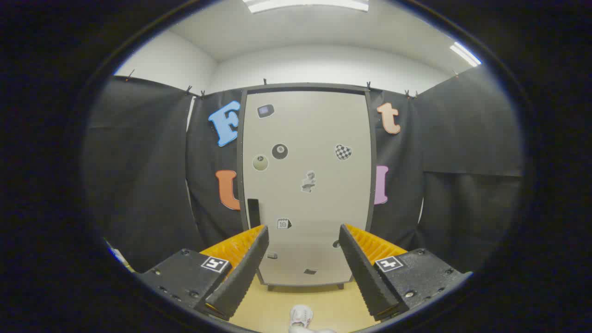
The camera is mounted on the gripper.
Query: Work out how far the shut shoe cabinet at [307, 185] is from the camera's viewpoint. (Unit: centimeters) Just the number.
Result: 38.4
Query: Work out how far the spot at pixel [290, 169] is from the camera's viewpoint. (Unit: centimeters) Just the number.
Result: 38.2
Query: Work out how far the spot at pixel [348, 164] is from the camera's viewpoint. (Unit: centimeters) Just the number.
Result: 38.0
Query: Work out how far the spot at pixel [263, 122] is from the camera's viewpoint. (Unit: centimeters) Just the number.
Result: 37.8
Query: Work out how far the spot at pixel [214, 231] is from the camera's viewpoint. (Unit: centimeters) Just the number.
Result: 91.6
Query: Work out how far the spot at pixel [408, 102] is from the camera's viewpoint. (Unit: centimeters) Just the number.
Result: 88.9
